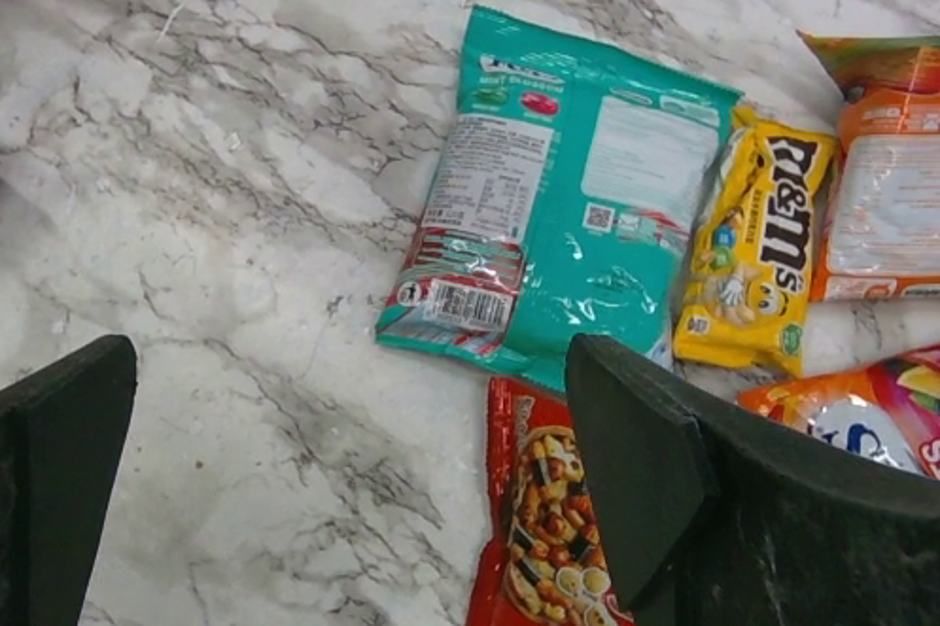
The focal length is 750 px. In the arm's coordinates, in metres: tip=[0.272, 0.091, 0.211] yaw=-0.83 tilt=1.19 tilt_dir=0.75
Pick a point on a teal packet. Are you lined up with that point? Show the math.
Teal packet: at (583, 148)
Where the gripper would land if lowered vertically: (368, 429)
Error right in the picture: about 0.099 m
Error up in the picture: about 0.121 m
Picture right, in the arm's axes = (cos(yaw), sin(yaw)) = (cos(-0.83), sin(-0.83)) = (0.675, -0.738)
Picture up, in the arm's axes = (-sin(yaw), cos(yaw)) = (0.738, 0.675)
Move = error right * picture right + error up * picture up = 0.099 * (0.675, -0.738) + 0.121 * (0.738, 0.675) = (0.156, 0.009) m
Target = tip + move = (0.272, 0.091) + (0.156, 0.009) = (0.428, 0.100) m
Length of the move = sqrt(0.156^2 + 0.009^2) = 0.156 m
Lined up (within 0.02 m)? 0.156 >= 0.02, so no
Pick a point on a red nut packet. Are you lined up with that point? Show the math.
Red nut packet: at (541, 589)
Where the gripper would land if lowered vertically: (368, 429)
Error right in the picture: about 0.067 m
Error up in the picture: about -0.064 m
Picture right, in the arm's axes = (cos(yaw), sin(yaw)) = (cos(-0.83), sin(-0.83)) = (0.675, -0.738)
Picture up, in the arm's axes = (-sin(yaw), cos(yaw)) = (0.738, 0.675)
Move = error right * picture right + error up * picture up = 0.067 * (0.675, -0.738) + (-0.064) * (0.738, 0.675) = (-0.002, -0.093) m
Target = tip + move = (0.272, 0.091) + (-0.002, -0.093) = (0.270, -0.002) m
Length of the move = sqrt((-0.002)^2 + (-0.093)^2) = 0.093 m
Lined up (within 0.02 m)? 0.093 >= 0.02, so no
